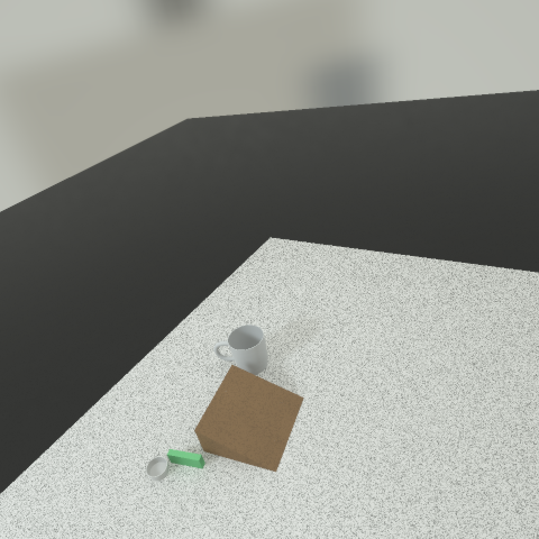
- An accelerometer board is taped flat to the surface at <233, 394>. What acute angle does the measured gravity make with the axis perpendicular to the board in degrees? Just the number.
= 23
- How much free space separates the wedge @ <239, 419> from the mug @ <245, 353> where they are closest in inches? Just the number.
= 1
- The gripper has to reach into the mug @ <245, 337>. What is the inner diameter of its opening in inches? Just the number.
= 3
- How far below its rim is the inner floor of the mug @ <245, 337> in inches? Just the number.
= 3
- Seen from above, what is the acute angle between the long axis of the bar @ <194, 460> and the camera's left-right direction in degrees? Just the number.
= 16
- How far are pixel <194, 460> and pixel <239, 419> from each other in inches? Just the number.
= 4
